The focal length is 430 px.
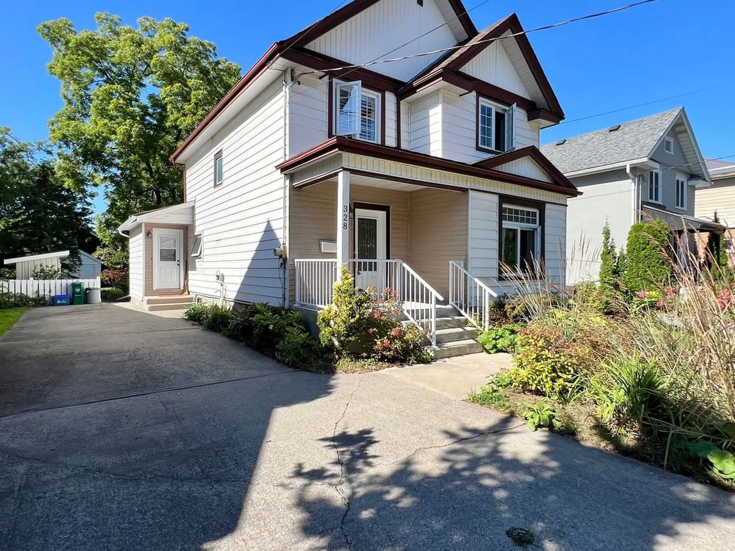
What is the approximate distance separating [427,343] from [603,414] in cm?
387

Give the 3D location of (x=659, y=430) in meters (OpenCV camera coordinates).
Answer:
(2.69, 1.43, 4.04)

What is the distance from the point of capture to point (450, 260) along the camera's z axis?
1050 centimetres

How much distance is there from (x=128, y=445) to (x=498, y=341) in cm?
646

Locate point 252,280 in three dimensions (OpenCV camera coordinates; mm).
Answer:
(-2859, 122, 10728)

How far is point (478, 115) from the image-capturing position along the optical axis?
38.2ft

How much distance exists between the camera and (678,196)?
20306 millimetres

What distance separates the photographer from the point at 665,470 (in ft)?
12.0

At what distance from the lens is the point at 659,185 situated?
61.9ft

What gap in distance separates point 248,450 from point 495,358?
5189 mm

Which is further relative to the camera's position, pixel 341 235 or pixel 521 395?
pixel 341 235

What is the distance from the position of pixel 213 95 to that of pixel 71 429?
20.7m

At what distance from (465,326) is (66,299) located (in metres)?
17.0

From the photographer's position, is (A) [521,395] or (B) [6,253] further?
(B) [6,253]

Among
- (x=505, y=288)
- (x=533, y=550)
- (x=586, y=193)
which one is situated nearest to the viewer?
(x=533, y=550)

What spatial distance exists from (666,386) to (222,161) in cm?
1213

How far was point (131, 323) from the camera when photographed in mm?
11450

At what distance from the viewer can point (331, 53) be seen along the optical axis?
32.9ft

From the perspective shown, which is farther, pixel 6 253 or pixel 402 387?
pixel 6 253

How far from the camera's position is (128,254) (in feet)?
76.7

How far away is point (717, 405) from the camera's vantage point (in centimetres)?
378

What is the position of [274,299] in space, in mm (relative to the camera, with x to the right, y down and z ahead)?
(-2098, 531, 9744)

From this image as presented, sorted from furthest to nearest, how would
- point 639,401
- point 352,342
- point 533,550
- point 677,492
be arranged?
point 352,342, point 639,401, point 677,492, point 533,550
